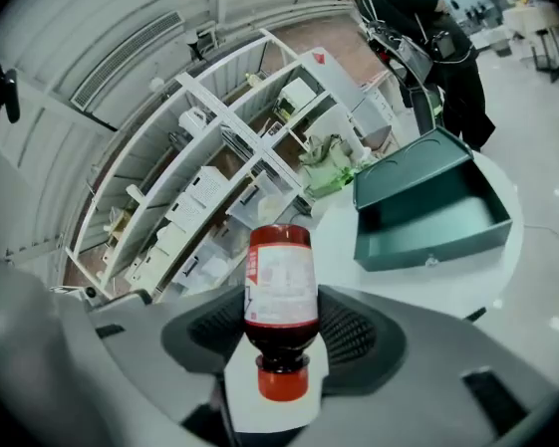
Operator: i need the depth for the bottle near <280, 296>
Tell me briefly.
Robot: Looks like 92 millimetres.
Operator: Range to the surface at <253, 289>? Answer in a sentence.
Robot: I'd estimate 98 millimetres.
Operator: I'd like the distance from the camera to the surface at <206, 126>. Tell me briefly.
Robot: Looks like 913 millimetres.
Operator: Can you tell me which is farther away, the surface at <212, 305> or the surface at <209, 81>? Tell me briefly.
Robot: Looks like the surface at <209, 81>.
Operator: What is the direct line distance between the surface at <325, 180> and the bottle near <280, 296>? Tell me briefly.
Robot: Best guess: 1013 millimetres.
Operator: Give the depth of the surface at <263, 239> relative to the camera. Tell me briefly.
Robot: About 104 millimetres.
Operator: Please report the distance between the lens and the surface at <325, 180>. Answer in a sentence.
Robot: Its depth is about 991 millimetres.
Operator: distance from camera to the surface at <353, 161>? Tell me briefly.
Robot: 877 millimetres, roughly.
